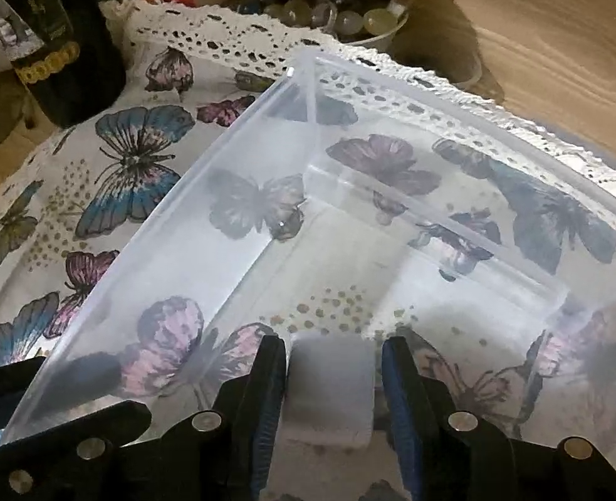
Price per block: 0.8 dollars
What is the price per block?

The price per block is 0.8 dollars.

distance from camera to the small whitish block at pixel (332, 392)? Use millimeters.

Roughly 108 millimetres

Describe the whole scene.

A clear plastic container sits on a pale cloth printed with blue and pink butterflies, on top of a wooden surface. Black gripper fingers reach in from the bottom of the view around a small whitish block. Near the top are a dark object with a gold-coloured band and a container of round, bead-like items.

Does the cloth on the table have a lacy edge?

Yes, the cloth has a white, lace-like border.

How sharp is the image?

The image is a little soft, but the main objects are still easy to make out.

